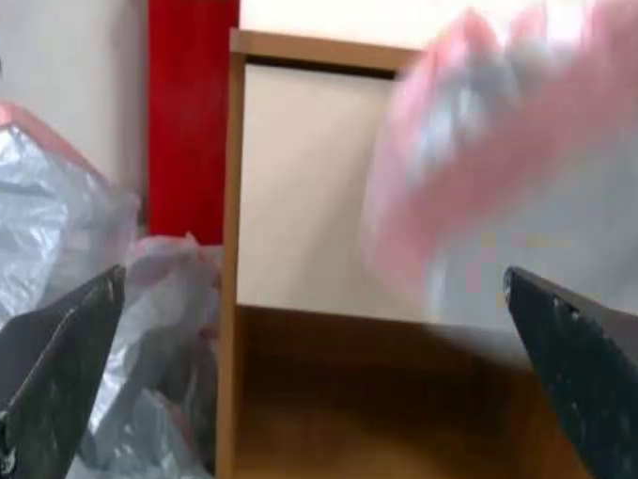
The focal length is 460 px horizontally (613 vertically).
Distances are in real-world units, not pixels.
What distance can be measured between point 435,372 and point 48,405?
0.74 metres

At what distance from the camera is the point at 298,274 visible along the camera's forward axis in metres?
0.38

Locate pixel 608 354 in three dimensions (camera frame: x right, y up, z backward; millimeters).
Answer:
(54, -16, -92)

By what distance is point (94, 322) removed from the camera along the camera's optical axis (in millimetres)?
101

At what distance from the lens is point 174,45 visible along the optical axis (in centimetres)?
79.8

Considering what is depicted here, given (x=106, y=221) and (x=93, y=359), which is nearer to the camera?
(x=93, y=359)

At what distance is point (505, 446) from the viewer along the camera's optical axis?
2.123ft

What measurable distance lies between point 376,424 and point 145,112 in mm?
656

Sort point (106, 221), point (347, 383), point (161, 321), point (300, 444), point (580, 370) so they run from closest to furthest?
point (580, 370) → point (106, 221) → point (161, 321) → point (300, 444) → point (347, 383)

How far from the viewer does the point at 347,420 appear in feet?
2.11

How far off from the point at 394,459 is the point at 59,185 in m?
0.46

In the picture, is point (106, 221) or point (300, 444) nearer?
point (106, 221)

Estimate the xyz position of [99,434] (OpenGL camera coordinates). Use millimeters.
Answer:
(-212, -140, -416)

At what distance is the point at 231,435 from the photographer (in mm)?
451

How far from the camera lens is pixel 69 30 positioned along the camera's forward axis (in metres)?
0.85

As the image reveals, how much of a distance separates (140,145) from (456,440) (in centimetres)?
73.8

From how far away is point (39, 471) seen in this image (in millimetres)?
77

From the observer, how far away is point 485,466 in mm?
609

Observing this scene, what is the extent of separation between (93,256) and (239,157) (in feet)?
0.53

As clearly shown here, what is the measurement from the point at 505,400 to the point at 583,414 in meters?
0.62

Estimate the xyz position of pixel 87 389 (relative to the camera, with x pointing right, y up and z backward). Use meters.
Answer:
(-0.052, -0.025, -0.097)

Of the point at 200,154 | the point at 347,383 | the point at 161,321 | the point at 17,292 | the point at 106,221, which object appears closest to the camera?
the point at 17,292

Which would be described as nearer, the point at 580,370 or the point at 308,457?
the point at 580,370
